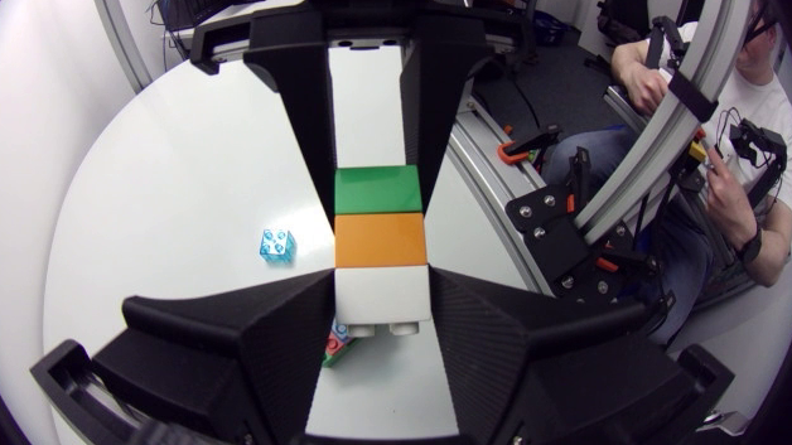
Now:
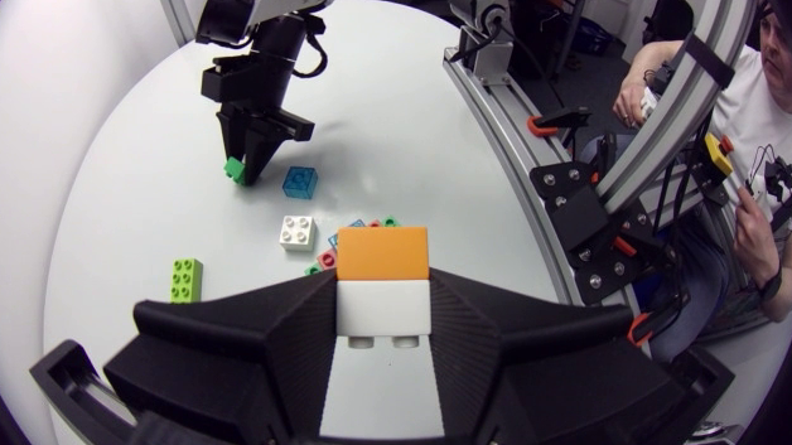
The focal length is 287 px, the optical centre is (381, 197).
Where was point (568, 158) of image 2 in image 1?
[541, 183]
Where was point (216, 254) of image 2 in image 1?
hidden
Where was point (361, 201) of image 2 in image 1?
hidden
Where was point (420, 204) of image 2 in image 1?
hidden
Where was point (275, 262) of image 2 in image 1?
hidden
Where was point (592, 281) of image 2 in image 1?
[578, 302]
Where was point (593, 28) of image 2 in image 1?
[547, 20]
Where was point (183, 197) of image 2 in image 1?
[162, 266]
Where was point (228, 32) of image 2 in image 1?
moved
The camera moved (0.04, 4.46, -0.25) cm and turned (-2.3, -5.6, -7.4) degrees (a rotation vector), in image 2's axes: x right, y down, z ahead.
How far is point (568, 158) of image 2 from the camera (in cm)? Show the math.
In image 1: (541, 183)
Lens distortion: too large to triangulate
Depth ≈ 29.3 cm
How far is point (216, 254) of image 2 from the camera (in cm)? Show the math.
In image 1: hidden, so can't triangulate
Depth ≈ 28.7 cm
